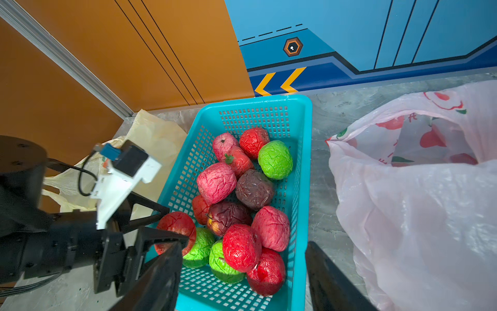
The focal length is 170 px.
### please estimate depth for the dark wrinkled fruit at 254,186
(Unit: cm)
32.6 cm

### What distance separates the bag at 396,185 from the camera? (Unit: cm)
15.6 cm

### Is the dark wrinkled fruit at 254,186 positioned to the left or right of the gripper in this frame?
Right

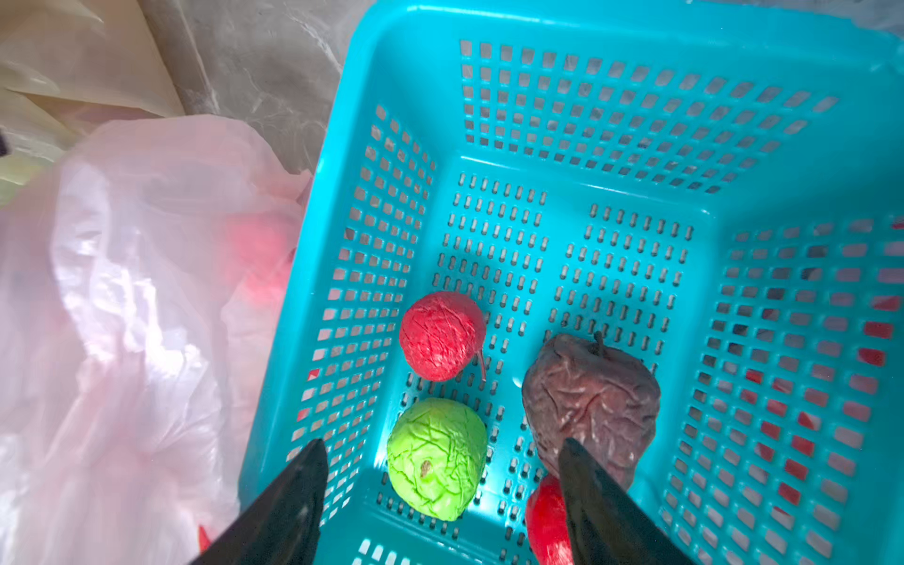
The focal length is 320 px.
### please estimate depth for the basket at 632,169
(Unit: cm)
20.7 cm

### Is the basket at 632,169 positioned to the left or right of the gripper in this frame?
Right

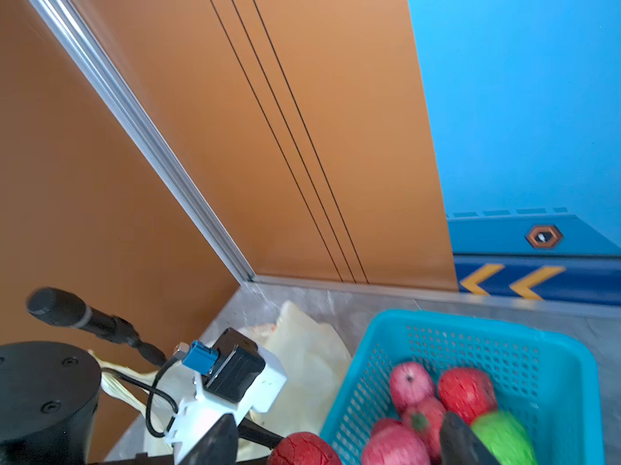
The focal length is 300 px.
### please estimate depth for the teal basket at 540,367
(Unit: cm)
36.8 cm

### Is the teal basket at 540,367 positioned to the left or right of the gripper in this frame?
Right

